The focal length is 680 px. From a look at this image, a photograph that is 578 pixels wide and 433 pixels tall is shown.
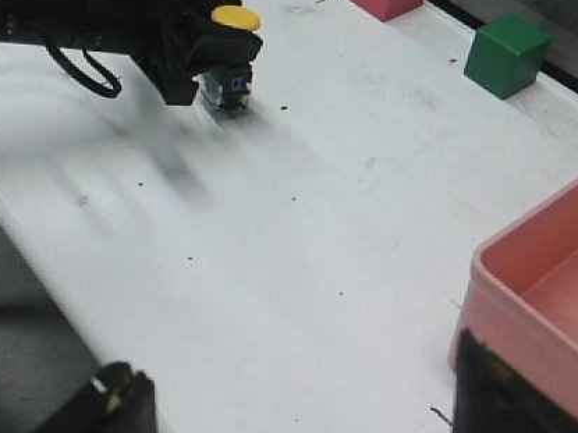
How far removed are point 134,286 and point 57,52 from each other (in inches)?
6.70

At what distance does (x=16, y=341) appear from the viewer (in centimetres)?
125.6

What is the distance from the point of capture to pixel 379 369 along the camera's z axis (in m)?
0.437

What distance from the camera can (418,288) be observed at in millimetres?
481

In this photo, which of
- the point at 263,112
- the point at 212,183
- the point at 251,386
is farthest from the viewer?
the point at 263,112

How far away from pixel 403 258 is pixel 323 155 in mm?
117

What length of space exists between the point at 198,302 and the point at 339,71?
0.929 feet

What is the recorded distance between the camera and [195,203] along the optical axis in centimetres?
51.5

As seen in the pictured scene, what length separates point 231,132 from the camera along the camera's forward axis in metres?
0.570

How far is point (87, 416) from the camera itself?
0.091m

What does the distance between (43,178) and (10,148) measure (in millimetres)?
44

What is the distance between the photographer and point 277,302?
46.4cm

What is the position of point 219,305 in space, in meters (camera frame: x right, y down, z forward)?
(-0.047, 0.060, 0.458)

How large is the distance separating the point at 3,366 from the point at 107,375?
4.065 ft

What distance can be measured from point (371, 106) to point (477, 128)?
9.3 centimetres

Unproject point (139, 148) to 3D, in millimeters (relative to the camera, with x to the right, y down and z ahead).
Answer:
(-119, -55, 548)

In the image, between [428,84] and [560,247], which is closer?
[560,247]

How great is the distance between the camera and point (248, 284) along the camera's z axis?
0.471 metres

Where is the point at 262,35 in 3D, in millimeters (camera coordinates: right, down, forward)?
(-26, -175, 665)

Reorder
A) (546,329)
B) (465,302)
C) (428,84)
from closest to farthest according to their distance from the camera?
(546,329) → (465,302) → (428,84)

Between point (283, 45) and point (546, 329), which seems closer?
point (546, 329)

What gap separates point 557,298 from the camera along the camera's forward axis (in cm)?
47.7

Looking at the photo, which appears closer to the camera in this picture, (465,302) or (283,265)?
(465,302)
